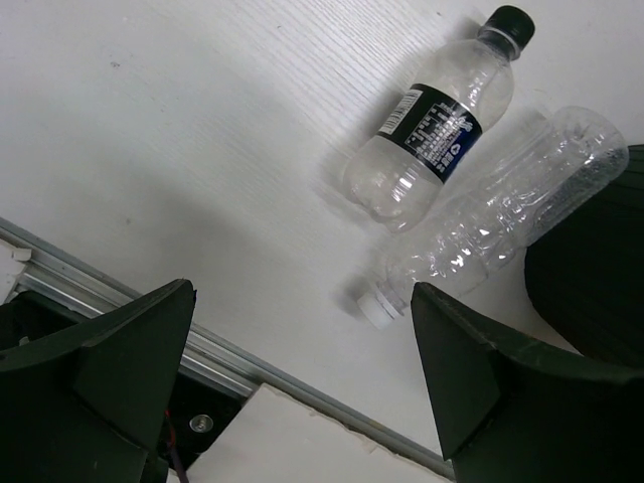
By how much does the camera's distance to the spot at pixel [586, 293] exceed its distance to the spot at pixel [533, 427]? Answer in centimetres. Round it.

About 21 centimeters further away.

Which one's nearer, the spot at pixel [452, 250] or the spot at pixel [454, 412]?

The nearer one is the spot at pixel [454, 412].

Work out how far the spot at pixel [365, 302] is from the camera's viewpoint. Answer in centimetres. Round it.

It's about 30 centimeters away.

